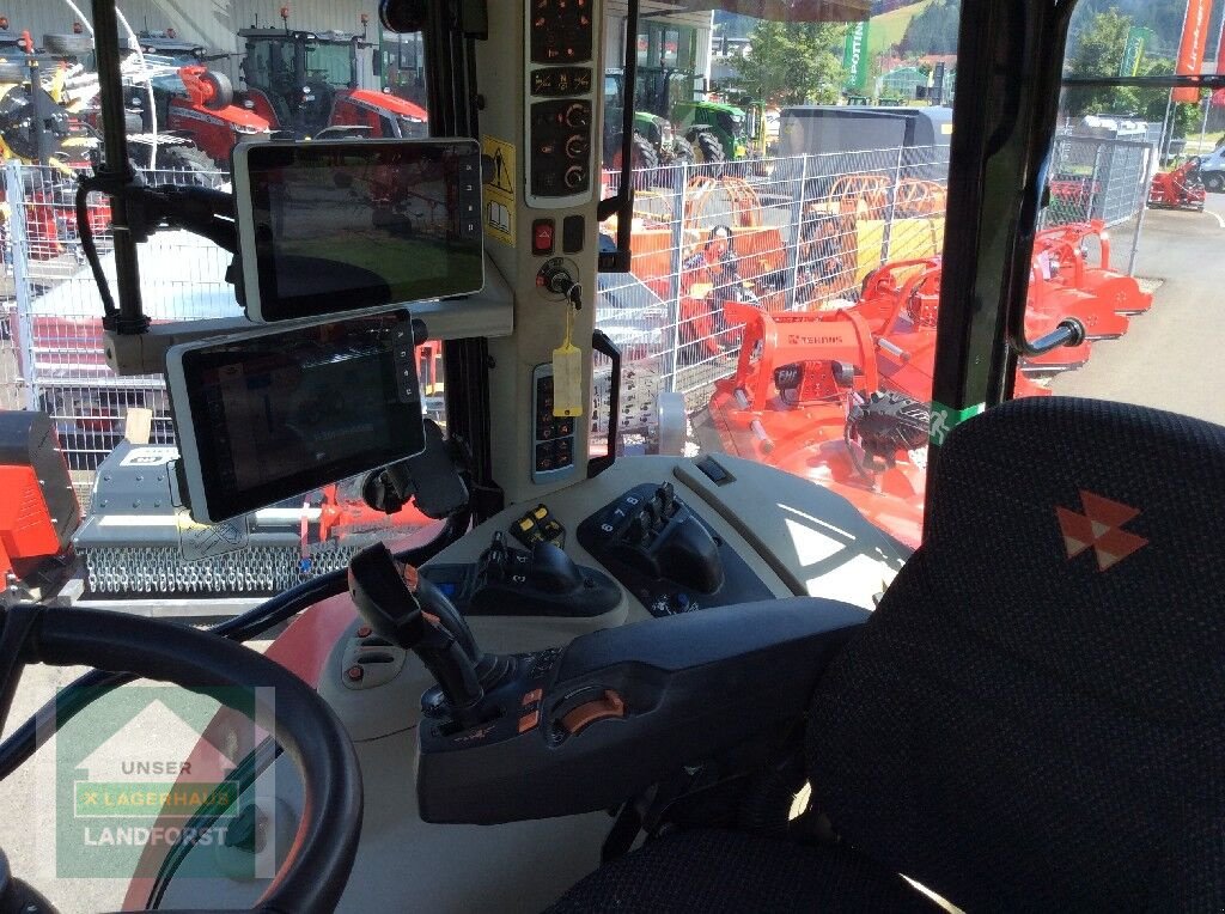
Query: Can you tell how far the armrest console is from the camera? [m] Tell me briefly.
Result: Roughly 1.51 meters from the viewpoint.
Query: Please tell me the depth of the touchscreen monitor at (292,409) as seen from the camera. [m] Tell me briefly.
Result: 1.65 meters, roughly.
Query: Which of the yellow key tag and the black joystick lever at (422,627) is at the greater distance from the camera? Tell me briefly.
Result: The yellow key tag is the more distant one.
Query: Is the spot at (183,205) in excess of 4 meters from the lens? Yes or no?
Result: no
